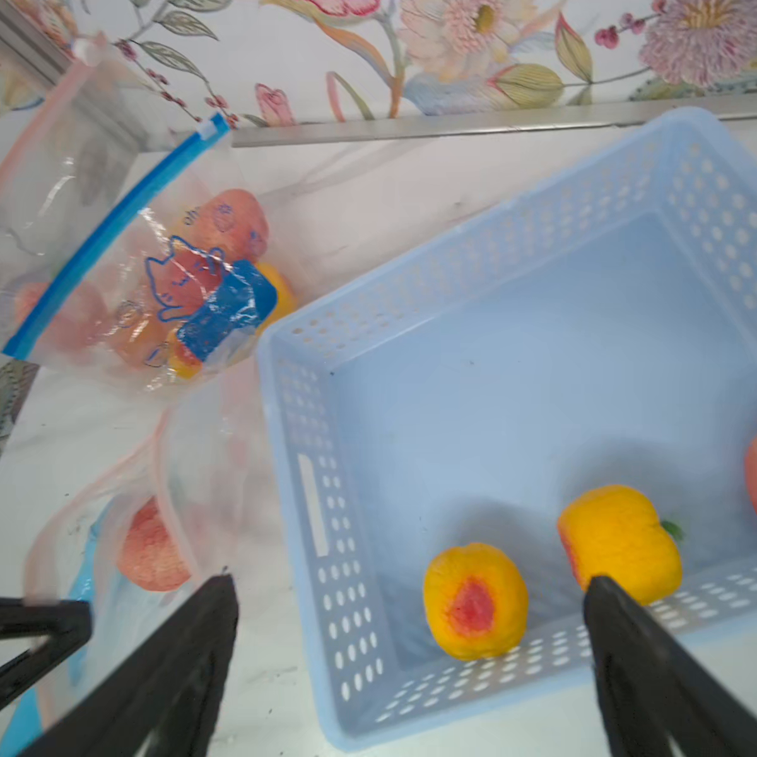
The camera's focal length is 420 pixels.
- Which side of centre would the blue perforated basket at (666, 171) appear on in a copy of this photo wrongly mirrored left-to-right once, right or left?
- left
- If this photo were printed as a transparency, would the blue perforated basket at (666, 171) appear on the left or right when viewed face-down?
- left
